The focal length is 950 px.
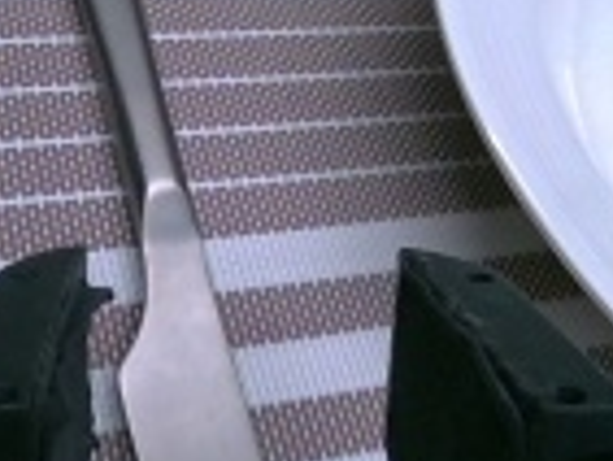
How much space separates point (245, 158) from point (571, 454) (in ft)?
0.411

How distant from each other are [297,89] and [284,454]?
0.271ft

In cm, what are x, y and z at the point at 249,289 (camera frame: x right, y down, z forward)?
(-1.1, 1.1, 17.6)

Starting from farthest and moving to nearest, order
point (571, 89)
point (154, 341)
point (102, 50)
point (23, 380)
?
point (571, 89), point (102, 50), point (154, 341), point (23, 380)

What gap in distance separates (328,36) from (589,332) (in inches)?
3.34

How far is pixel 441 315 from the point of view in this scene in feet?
0.303

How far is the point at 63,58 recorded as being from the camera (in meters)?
0.189

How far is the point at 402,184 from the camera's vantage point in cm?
20.3

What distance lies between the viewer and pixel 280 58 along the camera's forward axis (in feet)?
0.689

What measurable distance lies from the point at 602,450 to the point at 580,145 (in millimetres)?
119

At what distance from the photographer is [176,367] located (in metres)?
0.161

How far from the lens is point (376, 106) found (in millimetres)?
212

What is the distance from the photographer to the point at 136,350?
160mm

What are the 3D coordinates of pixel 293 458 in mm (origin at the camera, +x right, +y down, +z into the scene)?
(-3, 39, 162)

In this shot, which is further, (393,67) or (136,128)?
(393,67)

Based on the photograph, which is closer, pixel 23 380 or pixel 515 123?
pixel 23 380

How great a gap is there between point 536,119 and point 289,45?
59mm

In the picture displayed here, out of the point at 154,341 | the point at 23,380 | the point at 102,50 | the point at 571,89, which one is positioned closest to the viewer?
the point at 23,380

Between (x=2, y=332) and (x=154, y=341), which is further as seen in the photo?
(x=154, y=341)

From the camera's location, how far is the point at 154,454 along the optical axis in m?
0.152

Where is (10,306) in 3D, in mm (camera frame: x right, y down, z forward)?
(-29, 7, 89)

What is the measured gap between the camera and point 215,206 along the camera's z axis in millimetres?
183
